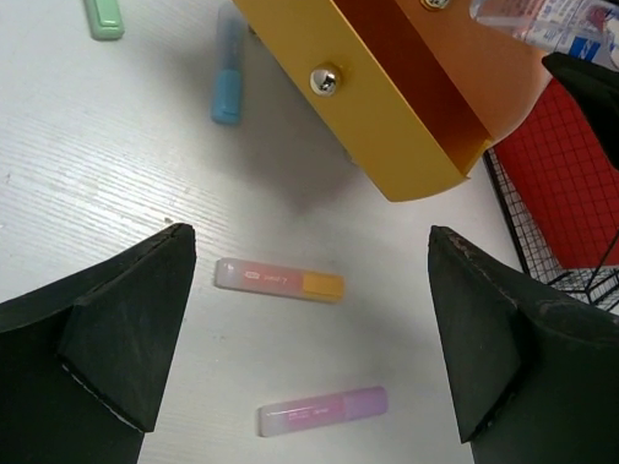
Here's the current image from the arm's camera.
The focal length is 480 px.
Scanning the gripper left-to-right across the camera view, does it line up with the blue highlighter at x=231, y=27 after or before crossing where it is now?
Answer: before
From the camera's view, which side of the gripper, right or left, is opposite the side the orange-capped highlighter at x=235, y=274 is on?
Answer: right
